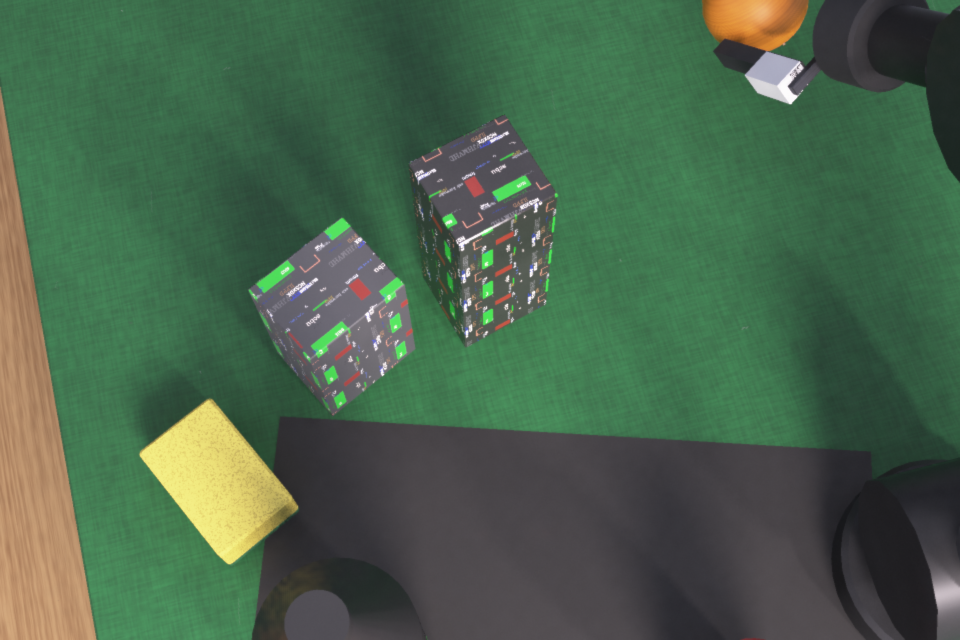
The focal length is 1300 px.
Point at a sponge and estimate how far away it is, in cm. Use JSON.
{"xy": [219, 482], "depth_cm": 89.7}
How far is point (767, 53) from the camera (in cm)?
92.4
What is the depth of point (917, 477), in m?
0.799
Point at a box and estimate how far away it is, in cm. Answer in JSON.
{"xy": [336, 315], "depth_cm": 84.5}
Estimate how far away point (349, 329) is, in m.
0.843
